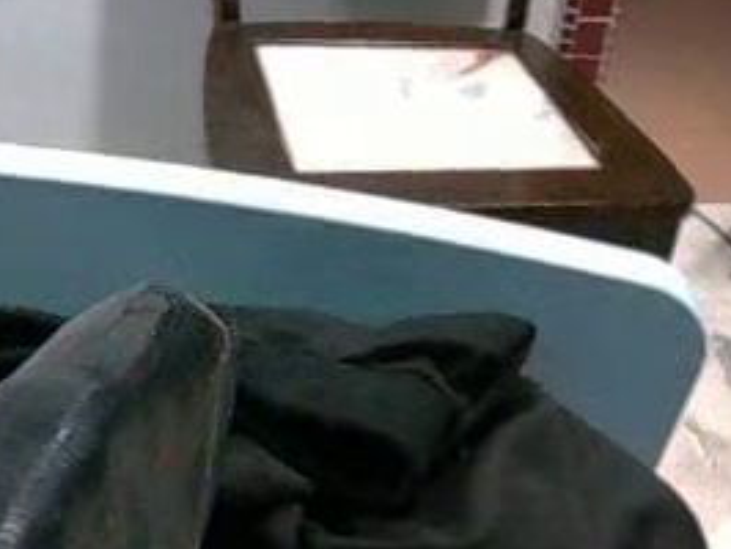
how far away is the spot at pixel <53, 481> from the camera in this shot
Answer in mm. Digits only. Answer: 68
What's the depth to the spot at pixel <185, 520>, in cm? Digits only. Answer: 9.3
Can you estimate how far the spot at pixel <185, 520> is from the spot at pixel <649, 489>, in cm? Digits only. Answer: 32.9
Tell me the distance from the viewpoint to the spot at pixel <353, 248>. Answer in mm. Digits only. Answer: 488
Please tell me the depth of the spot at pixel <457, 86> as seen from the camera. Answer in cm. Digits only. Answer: 109.8
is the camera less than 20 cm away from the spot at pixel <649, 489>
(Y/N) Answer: N.
